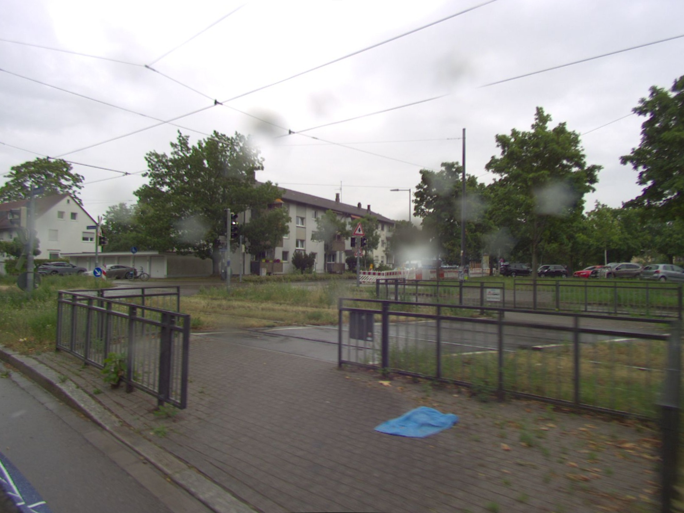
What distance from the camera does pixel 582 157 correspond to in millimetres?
23012

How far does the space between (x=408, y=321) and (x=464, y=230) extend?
23.5 m

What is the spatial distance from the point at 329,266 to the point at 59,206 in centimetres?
3791

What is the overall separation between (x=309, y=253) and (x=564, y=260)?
149 ft

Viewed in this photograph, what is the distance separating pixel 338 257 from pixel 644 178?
44.1 m

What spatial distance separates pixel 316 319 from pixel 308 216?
44445mm

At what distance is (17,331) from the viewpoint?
7785 mm

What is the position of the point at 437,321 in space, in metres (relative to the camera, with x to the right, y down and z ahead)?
(2.41, 1.60, 10.80)

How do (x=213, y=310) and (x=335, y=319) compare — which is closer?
(x=335, y=319)

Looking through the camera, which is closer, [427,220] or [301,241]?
[427,220]

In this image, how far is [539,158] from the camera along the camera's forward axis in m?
22.5

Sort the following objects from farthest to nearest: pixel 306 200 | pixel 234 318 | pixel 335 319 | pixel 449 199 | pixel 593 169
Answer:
pixel 306 200, pixel 449 199, pixel 593 169, pixel 234 318, pixel 335 319

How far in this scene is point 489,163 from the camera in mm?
25318

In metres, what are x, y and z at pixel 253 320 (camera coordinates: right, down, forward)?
(-2.18, 1.54, 10.49)

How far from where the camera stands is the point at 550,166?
2263 centimetres

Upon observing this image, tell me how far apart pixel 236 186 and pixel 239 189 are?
1.06 m

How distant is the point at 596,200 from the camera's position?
3519 centimetres

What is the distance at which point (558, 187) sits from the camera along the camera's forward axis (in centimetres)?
2115

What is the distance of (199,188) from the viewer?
4033cm

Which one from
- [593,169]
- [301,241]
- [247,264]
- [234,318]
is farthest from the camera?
[301,241]

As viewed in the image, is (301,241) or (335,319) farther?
(301,241)

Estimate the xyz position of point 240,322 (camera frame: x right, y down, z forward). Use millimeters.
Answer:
(-2440, 1554, 10215)

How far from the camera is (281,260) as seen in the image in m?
49.9
